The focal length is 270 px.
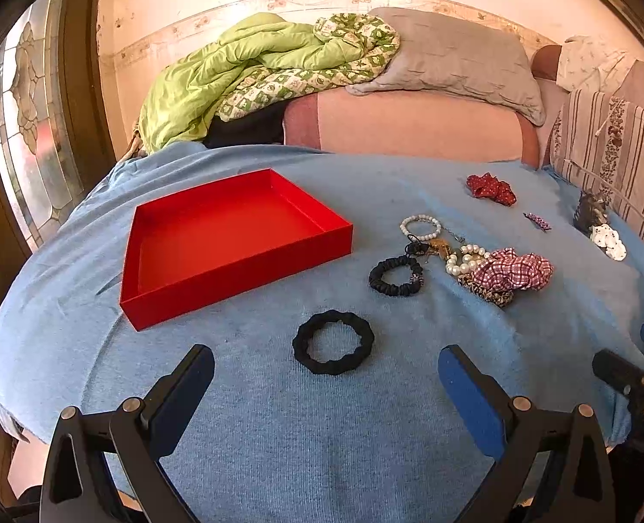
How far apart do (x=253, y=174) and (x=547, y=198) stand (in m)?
0.614

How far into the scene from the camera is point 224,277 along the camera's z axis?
0.219 meters

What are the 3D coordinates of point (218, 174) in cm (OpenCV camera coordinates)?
(-21.5, -18.1, 49.9)

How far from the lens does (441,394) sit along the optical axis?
148mm

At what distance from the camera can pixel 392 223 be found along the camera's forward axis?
1.100 ft

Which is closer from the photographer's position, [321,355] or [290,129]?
[321,355]

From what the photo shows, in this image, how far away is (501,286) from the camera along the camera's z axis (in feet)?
0.645

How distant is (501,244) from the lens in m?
0.288

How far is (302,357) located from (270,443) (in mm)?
64

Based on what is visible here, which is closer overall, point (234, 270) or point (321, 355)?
point (321, 355)

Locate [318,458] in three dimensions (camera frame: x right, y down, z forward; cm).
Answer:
(-0.2, 11.4, 12.2)

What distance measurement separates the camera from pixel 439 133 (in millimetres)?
616

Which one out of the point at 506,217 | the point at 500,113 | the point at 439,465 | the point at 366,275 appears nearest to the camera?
the point at 439,465

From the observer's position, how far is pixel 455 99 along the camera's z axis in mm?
586

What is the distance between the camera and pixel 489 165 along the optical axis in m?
0.591

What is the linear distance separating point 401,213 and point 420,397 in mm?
264

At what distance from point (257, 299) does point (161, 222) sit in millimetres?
244

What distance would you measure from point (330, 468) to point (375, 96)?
2.478 ft

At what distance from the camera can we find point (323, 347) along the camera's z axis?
0.187m

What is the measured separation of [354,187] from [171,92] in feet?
2.168

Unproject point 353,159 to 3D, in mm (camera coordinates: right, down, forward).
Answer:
(71, -236, 579)

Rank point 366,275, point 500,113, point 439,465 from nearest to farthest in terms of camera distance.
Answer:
point 439,465, point 366,275, point 500,113

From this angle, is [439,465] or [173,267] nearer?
[439,465]
